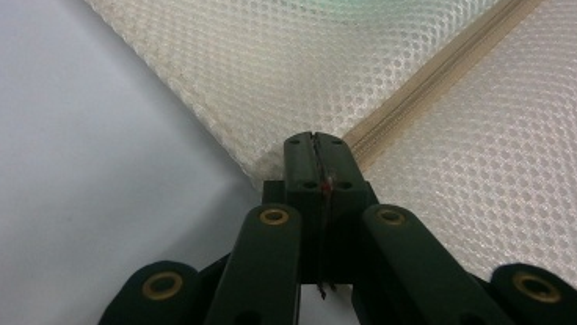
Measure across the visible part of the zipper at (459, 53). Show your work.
Physical size ≈ 1.3 cm
Endpoints: (449, 42), (471, 66)
Apparent size = √((471 - 449)² + (66 - 42)²) = 33 px
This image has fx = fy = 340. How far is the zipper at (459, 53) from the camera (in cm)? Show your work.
Distance = focal length · physical size / apparent size = 340 · 1.3 / 33 = 13.4 cm
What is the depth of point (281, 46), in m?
0.12
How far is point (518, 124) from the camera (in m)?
0.12
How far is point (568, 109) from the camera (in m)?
0.13
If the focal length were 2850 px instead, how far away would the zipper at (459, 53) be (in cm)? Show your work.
Distance = focal length · physical size / apparent size = 2850 · 1.3 / 33 = 112.3 cm
